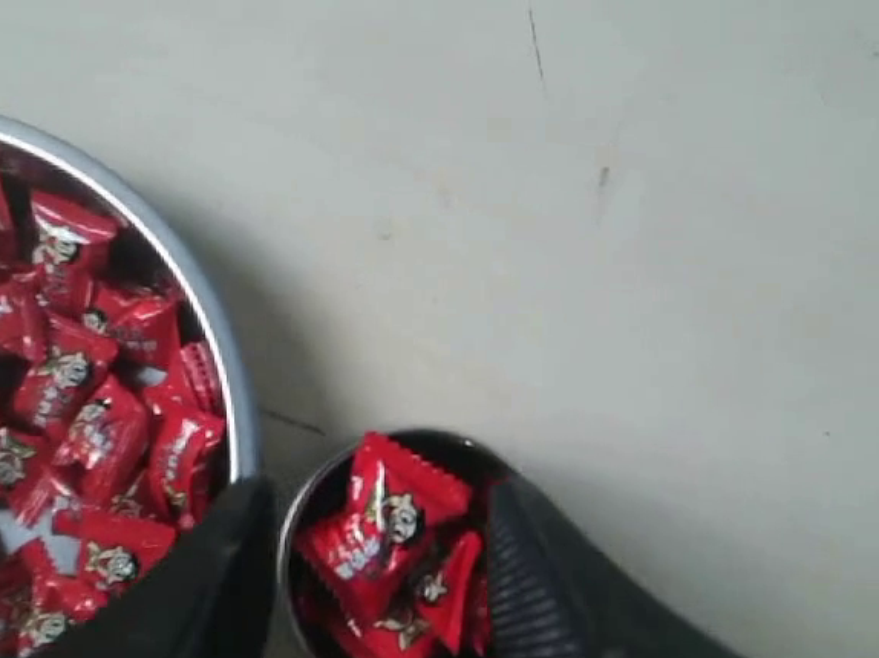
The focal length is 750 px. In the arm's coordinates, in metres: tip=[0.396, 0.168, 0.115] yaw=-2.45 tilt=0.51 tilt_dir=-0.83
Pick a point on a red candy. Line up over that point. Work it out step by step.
Red candy: at (57, 386)
Spot straight below the gripper: (385, 507)
Gap right in the picture: about -0.105 m
Gap up in the picture: about 0.032 m
Picture right, in the arm's axes = (cos(yaw), sin(yaw)) = (cos(-2.45), sin(-2.45)) = (-0.770, -0.638)
Picture up, in the arm's axes = (-sin(yaw), cos(yaw)) = (0.638, -0.770)
Move = gap right * picture right + gap up * picture up = -0.105 * (-0.770, -0.638) + 0.032 * (0.638, -0.770) = (0.101, 0.042) m
New position = tip + move = (0.396, 0.168) + (0.101, 0.042) = (0.497, 0.210) m
Distance to move = sqrt(0.101^2 + 0.042^2) = 0.109 m
Lined up before the move (within 0.02 m)? 0.109 >= 0.02, so no
